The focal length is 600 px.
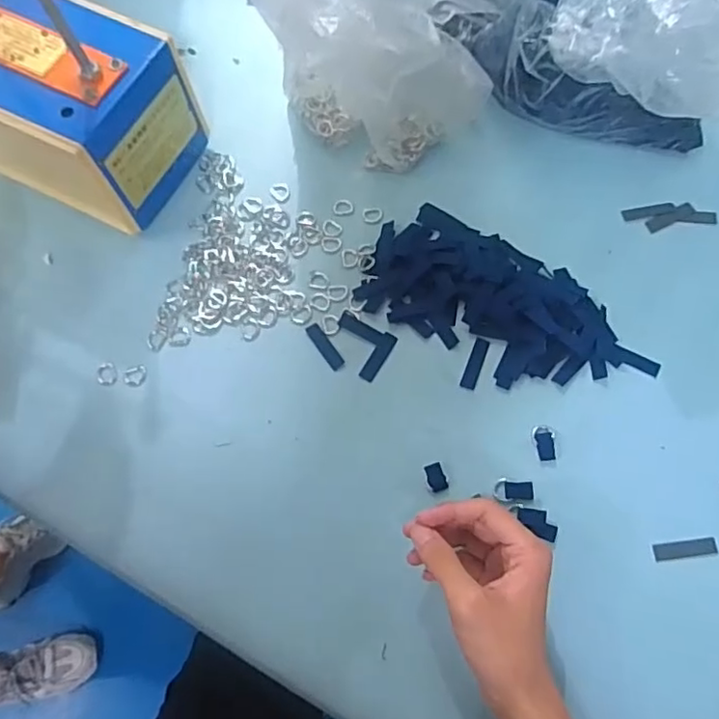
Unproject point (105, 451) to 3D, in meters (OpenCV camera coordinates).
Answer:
(-0.203, 0.076, 0.496)

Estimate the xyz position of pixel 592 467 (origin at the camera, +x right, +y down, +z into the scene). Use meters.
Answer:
(0.187, 0.087, 0.459)

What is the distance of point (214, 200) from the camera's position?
581mm

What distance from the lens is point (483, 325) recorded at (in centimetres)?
50.8

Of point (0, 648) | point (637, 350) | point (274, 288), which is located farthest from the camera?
point (0, 648)

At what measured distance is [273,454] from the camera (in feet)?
1.599

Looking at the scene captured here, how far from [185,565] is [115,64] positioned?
38.4 centimetres

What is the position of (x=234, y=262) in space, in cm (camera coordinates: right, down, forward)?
(-11.0, -8.5, 55.2)

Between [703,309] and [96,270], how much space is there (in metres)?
0.537

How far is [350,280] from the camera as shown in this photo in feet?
1.770

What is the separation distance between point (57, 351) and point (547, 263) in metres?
0.434

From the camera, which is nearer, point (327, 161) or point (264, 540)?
point (264, 540)

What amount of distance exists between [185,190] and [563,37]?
1.149ft

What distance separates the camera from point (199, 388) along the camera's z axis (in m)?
0.514

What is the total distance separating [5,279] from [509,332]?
44.5cm

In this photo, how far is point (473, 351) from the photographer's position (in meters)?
0.505

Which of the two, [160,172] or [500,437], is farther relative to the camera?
[160,172]

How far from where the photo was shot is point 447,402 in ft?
1.607

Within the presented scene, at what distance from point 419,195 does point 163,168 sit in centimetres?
23.0

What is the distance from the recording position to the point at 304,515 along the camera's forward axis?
0.465 metres

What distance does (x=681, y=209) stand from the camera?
0.541 metres

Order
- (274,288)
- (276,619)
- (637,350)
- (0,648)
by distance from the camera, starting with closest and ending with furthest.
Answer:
(276,619) → (637,350) → (274,288) → (0,648)

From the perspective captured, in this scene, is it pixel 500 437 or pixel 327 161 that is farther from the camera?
pixel 327 161
